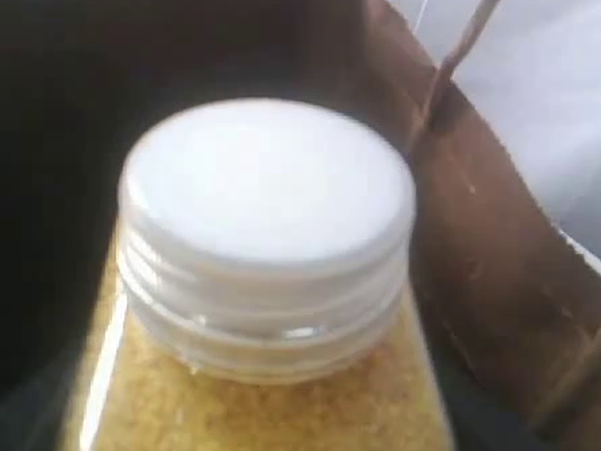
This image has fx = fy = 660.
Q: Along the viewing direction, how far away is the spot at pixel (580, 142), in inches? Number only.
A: 24.2
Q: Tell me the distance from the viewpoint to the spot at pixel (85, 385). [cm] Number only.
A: 8.3
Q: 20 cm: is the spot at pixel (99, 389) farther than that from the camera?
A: No.
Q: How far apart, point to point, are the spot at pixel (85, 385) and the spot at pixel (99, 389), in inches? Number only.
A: 0.1
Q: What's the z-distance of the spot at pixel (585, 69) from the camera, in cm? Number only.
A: 58.7
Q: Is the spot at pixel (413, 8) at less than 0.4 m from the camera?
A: No.
